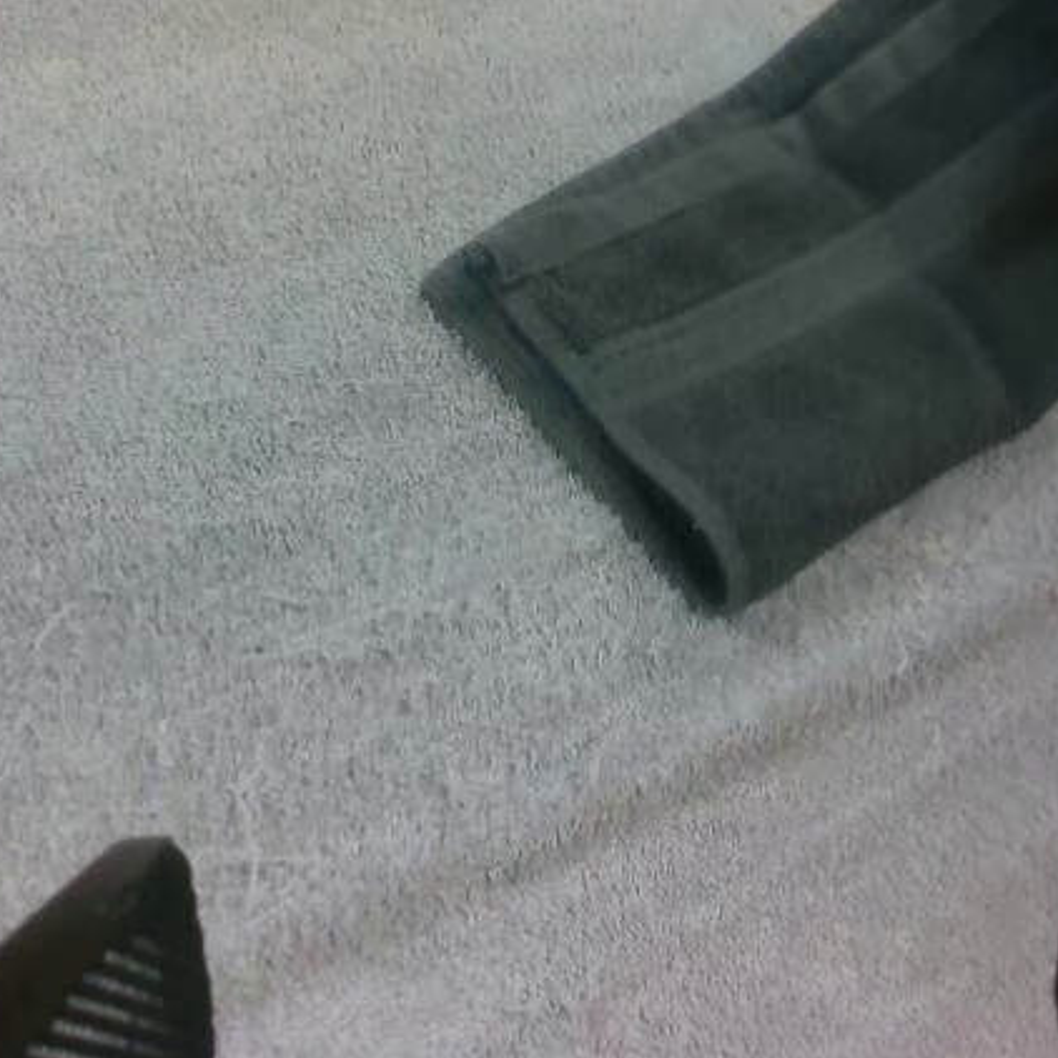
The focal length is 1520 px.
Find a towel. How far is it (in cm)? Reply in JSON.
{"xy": [828, 289], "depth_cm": 47.8}
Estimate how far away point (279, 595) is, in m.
0.390
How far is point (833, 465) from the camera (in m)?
0.446
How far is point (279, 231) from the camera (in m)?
0.449
